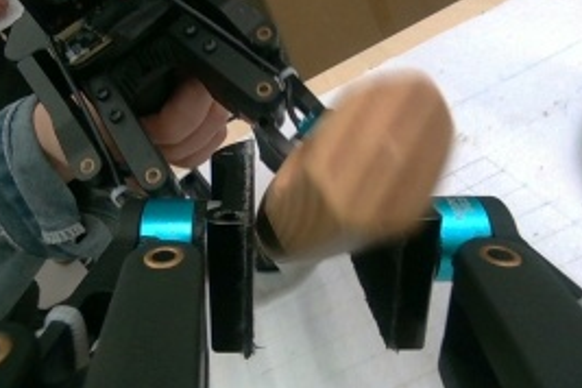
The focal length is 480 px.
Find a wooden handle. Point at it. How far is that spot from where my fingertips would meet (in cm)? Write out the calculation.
Where the fingertips would meet: pixel (290, 189), depth ≈ 11.2 cm
Wooden handle: pixel (349, 188), depth ≈ 7.7 cm
Forward = object depth − fingertip depth = 7.7 − 11.2 = -3.5 cm
Right of the fingertips ≈ 0.7 cm
Down from the fingertips ≈ -0.2 cm
Distance = √(forward² + right² + down²) = √((-3.5)² + 0.7² + (-0.2)²) = 3.6 cm
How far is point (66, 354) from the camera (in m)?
0.065
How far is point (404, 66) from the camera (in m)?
0.464
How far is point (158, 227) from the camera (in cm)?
8.3
